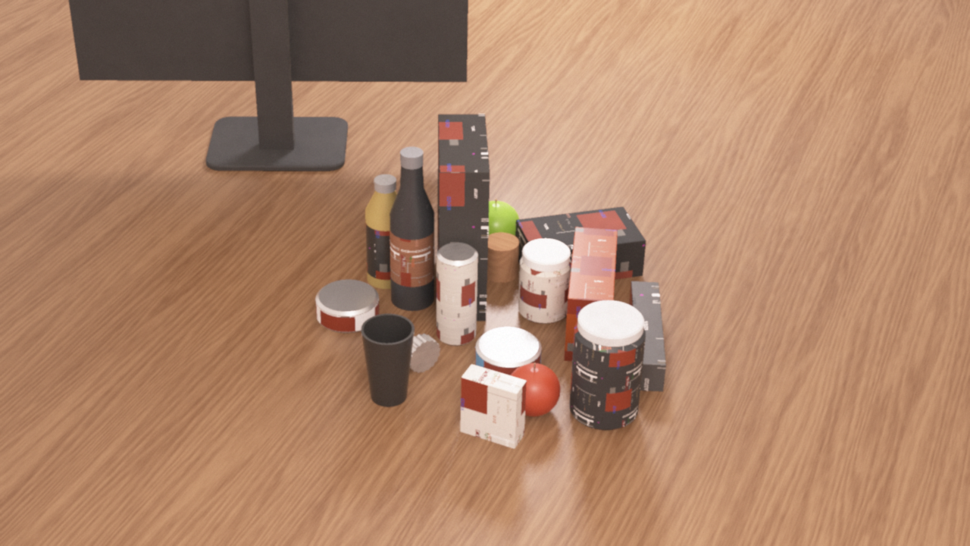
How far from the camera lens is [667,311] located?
2.06 meters

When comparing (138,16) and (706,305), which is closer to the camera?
(706,305)

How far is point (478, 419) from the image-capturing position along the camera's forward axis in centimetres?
180.9

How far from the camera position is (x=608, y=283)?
6.344ft

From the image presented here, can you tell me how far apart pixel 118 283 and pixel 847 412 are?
100.3cm

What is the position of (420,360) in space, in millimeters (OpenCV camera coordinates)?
(-83, 112, 1918)

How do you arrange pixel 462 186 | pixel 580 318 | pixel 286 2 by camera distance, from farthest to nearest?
1. pixel 286 2
2. pixel 462 186
3. pixel 580 318

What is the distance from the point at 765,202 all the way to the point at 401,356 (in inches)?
29.69

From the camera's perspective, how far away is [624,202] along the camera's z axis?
2300mm

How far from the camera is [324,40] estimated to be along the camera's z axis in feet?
7.62

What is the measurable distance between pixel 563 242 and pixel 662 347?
9.92 inches

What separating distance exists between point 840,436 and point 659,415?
22.3 centimetres

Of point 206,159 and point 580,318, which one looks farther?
point 206,159

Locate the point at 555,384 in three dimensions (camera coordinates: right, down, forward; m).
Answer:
(0.087, 0.138, 1.838)

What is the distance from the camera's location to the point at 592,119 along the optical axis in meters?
2.53

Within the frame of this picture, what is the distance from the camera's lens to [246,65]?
234.3 centimetres

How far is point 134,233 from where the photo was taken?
219.7cm
